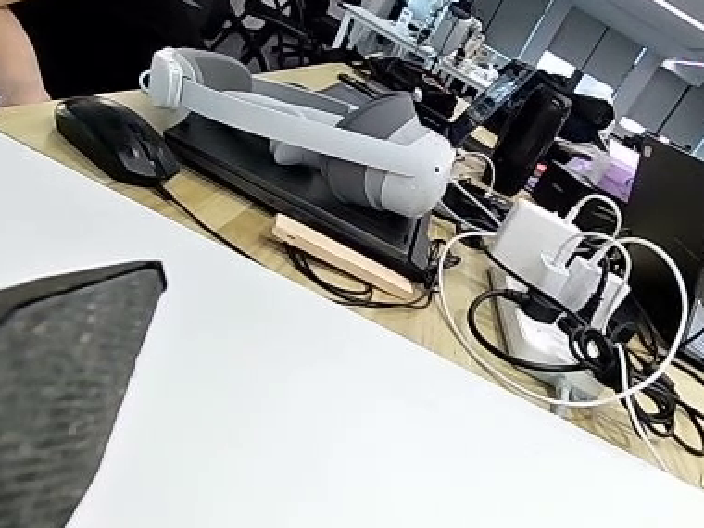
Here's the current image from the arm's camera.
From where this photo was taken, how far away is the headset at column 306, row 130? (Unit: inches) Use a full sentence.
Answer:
Measured from the camera, the headset at column 306, row 130 is 20.4in away.
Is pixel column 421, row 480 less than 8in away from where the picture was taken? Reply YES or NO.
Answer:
NO
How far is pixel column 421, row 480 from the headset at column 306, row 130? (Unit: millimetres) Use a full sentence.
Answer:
Between pixel column 421, row 480 and the headset at column 306, row 130, the distance is 328mm.
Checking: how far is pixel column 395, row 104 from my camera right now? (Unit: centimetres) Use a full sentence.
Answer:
Along the camera's viewing axis, pixel column 395, row 104 is 54.4cm out.
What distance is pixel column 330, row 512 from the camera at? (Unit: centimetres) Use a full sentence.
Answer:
In this image, the depth of pixel column 330, row 512 is roughly 27.0cm.
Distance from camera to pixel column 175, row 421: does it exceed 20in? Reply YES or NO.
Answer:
NO
